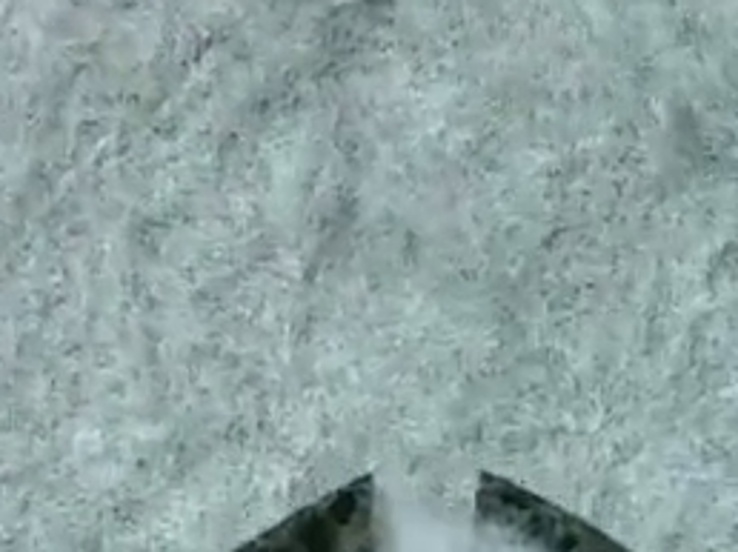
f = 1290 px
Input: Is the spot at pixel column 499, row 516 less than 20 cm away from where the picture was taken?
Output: Yes
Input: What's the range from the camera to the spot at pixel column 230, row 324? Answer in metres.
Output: About 0.232 m.
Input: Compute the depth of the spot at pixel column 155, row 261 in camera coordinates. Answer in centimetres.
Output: The camera is 23.5 cm from the spot at pixel column 155, row 261.
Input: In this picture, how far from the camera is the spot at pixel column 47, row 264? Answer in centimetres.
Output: I'd say 24.1 cm.
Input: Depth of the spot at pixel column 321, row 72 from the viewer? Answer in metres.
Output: I'd say 0.227 m.
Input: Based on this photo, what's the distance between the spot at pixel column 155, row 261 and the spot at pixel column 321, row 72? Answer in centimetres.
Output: Around 4.5 cm, point to point.
